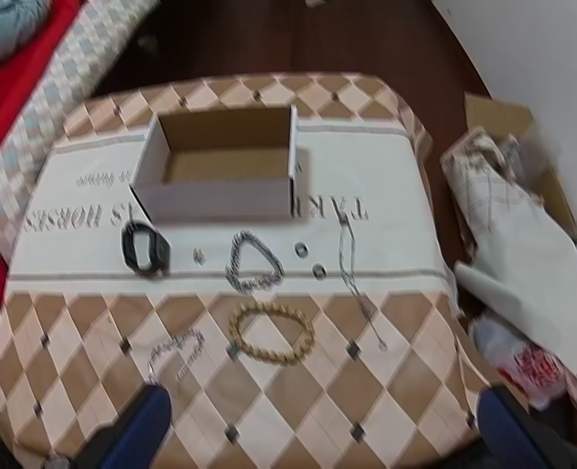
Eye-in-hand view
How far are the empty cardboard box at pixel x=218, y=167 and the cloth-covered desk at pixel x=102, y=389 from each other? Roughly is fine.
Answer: About 307 mm.
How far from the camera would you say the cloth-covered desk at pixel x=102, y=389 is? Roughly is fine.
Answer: About 333 mm.
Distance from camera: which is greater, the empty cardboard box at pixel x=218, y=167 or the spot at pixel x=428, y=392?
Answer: The empty cardboard box at pixel x=218, y=167.
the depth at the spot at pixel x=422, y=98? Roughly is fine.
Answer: About 1246 mm.
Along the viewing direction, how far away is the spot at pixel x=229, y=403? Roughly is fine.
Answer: About 327 mm.
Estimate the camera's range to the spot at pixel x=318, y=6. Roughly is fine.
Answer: About 1649 mm.
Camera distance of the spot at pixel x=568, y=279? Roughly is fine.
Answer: About 625 mm.
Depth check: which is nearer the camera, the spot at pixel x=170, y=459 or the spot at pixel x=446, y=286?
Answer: The spot at pixel x=170, y=459.
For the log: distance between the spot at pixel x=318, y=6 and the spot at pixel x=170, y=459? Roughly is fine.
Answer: About 1975 mm.
